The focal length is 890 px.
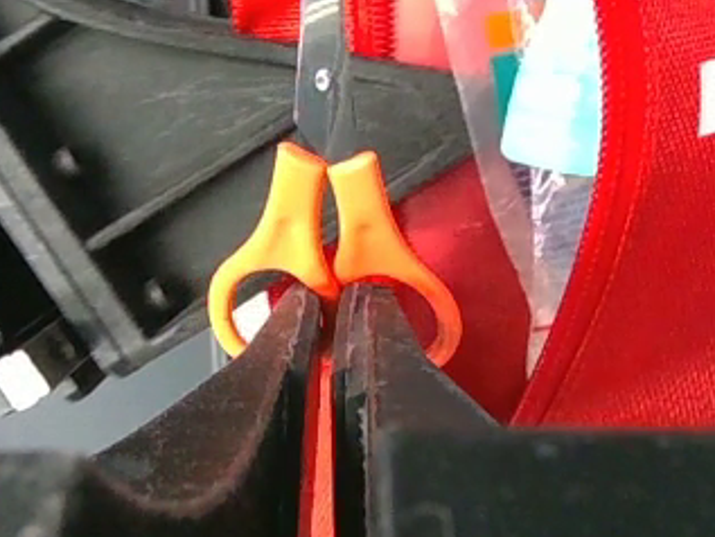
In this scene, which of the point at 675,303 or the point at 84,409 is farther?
the point at 84,409

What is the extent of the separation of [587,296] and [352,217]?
39 millimetres

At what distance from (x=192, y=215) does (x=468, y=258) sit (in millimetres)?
52

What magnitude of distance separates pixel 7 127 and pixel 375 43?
68 millimetres

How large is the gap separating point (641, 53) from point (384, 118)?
51 mm

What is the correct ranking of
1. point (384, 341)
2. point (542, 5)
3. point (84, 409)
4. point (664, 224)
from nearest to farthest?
point (384, 341) → point (664, 224) → point (542, 5) → point (84, 409)

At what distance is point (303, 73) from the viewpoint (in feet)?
0.476

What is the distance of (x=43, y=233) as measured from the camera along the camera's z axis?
0.158m

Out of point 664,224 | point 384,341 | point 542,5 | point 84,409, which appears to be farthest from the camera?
point 84,409

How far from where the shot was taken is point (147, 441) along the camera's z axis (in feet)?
0.271

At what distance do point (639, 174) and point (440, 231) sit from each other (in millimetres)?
48

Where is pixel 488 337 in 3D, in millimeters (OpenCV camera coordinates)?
(25, 13, 168)

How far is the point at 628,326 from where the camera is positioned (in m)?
0.145

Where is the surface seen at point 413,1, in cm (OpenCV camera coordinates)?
(1.0, -5.0, 16.2)

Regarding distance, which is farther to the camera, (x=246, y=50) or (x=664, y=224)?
(x=246, y=50)

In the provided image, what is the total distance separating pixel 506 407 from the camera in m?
0.170

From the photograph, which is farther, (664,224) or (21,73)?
(21,73)

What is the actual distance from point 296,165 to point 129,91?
41 mm

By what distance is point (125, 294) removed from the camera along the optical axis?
0.162 m

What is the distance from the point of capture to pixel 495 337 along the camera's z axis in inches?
6.60

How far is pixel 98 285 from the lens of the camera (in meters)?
0.159

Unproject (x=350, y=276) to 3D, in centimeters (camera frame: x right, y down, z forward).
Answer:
(-0.1, 0.1, 14.7)

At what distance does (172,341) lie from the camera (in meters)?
0.165
